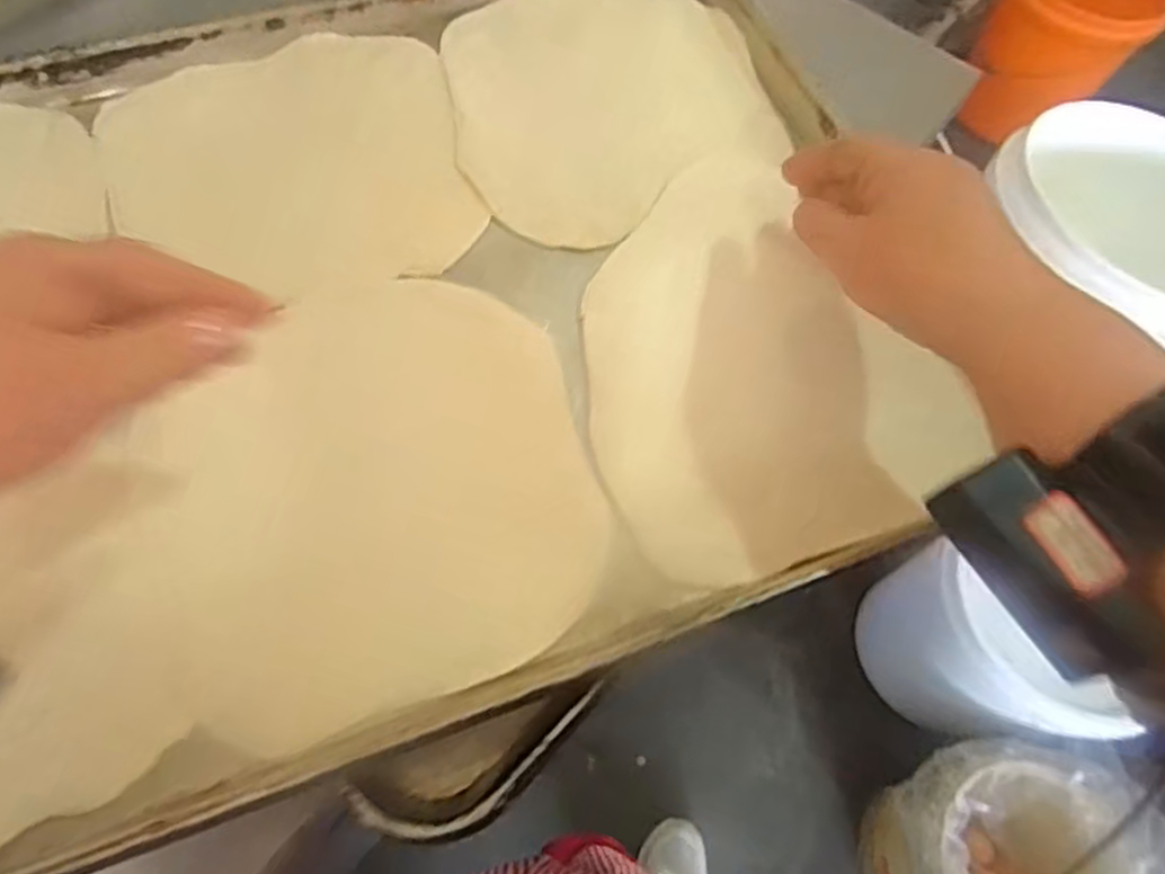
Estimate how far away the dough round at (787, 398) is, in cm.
38.0
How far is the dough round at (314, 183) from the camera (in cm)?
42.3
